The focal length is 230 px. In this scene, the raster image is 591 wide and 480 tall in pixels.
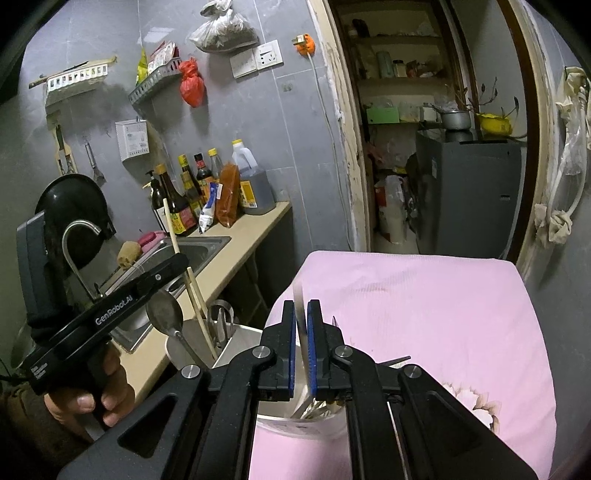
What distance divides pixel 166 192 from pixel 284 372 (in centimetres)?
78.8

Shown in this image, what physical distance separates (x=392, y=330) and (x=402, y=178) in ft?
5.109

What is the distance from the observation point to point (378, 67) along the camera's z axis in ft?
4.221

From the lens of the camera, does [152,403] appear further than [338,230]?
No

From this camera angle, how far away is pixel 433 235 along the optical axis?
3.598 feet

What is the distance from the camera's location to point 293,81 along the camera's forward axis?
0.532 m

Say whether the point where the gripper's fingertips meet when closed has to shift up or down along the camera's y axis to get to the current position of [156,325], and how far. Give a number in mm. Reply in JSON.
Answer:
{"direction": "down", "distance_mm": 40}

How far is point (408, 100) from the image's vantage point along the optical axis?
140.4cm

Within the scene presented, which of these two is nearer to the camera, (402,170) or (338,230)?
(338,230)

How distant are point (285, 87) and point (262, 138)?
0.615 ft

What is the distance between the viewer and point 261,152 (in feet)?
2.305

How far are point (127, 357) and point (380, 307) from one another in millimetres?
484

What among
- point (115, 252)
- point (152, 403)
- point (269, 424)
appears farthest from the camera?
point (115, 252)

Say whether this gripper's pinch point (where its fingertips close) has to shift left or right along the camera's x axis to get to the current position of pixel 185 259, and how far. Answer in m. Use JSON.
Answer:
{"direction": "left", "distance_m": 0.104}

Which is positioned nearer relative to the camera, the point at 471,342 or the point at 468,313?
the point at 471,342

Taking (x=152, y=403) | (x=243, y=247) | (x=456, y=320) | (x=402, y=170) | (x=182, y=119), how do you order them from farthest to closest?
(x=402, y=170)
(x=182, y=119)
(x=243, y=247)
(x=456, y=320)
(x=152, y=403)

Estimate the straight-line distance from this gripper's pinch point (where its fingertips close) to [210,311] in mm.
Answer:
118

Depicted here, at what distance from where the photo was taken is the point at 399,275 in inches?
14.75

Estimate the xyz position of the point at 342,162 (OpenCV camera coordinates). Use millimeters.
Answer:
(137, -264, 645)

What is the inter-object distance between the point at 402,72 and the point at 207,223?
71.33 inches

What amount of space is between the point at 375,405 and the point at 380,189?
5.324 ft

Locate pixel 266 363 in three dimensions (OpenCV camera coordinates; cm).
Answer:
(-1.1, 4.1, 7.4)

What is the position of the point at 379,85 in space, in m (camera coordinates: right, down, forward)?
(0.675, -1.340, 1.409)

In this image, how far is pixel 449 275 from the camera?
0.345 metres

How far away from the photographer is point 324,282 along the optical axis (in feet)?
1.335

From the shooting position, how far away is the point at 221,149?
74.1cm

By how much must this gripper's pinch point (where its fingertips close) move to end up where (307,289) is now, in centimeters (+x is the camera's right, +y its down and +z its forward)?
(1.7, 3.5, 27.0)
